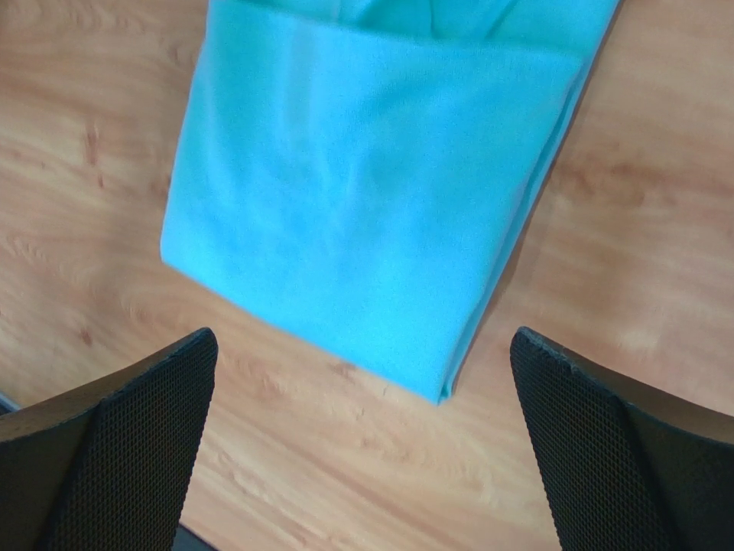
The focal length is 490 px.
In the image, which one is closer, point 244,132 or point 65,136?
point 244,132

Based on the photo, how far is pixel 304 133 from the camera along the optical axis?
0.294m

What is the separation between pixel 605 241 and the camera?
10.05 inches

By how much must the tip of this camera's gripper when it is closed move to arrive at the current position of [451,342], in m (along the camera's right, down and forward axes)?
(0.047, 0.020, 0.124)

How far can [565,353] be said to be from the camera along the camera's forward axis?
0.380 ft

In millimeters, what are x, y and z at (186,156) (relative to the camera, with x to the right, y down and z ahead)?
(-123, -81, 337)

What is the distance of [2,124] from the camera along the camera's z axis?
1.487 ft

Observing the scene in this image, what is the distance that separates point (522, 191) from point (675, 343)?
10.9 cm

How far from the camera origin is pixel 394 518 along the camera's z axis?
333 millimetres

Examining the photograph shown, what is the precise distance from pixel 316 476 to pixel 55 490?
30.5 cm

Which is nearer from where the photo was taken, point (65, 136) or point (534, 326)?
point (534, 326)

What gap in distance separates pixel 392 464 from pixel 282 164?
20.7 cm

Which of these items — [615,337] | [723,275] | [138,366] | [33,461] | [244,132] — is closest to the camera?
[33,461]

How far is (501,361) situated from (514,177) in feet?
0.349

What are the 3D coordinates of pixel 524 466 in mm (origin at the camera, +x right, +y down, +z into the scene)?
(93, 113, 290)

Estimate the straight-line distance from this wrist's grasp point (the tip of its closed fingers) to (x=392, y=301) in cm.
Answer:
13.5

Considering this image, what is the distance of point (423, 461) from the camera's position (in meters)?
0.317

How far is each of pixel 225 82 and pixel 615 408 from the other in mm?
299

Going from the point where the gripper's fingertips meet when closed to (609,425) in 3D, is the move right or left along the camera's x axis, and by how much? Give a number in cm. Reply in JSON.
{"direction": "right", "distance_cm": 4.4}

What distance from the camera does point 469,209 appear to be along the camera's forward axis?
26.0cm

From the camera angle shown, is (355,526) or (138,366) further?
(355,526)

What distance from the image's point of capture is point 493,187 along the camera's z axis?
254 millimetres

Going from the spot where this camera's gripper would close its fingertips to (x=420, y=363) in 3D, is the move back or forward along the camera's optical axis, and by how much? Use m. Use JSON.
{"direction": "forward", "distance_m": 0.133}

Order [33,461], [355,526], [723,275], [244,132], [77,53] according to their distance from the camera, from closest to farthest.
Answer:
1. [33,461]
2. [723,275]
3. [244,132]
4. [355,526]
5. [77,53]

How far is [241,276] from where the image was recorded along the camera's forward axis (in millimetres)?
329

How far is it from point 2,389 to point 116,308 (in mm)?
214

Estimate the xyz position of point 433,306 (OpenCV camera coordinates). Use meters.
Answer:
(0.037, 0.017, 0.274)
